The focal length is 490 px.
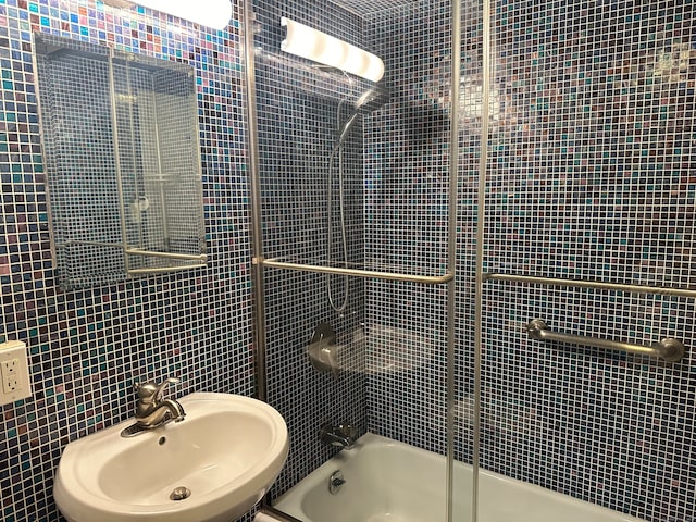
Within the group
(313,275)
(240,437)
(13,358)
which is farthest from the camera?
(313,275)

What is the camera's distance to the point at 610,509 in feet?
6.23

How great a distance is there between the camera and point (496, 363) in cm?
202

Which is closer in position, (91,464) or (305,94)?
(91,464)

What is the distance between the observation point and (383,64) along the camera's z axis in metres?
1.54

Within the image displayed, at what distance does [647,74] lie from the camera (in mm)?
1670

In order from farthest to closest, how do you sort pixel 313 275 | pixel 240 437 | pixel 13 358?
pixel 313 275 > pixel 240 437 > pixel 13 358

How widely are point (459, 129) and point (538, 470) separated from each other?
4.73ft

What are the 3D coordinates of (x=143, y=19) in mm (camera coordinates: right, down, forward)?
(-577, -681, 1368)

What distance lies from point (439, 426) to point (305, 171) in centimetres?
99

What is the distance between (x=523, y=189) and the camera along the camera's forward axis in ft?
6.31

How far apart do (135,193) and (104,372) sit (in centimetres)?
51

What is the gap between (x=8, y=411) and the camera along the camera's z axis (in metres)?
1.14

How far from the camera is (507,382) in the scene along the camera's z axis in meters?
2.02

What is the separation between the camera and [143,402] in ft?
4.50

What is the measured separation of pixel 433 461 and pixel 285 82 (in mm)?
1405

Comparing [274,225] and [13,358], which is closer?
[13,358]

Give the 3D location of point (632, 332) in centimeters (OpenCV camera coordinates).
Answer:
(105, 26, 180)

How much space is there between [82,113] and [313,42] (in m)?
0.76

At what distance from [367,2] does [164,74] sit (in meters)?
0.66

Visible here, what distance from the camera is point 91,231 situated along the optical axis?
1276 millimetres

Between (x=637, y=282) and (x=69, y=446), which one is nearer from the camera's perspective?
(x=69, y=446)

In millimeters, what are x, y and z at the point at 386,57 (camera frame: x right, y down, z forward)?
(121, -640, 1525)
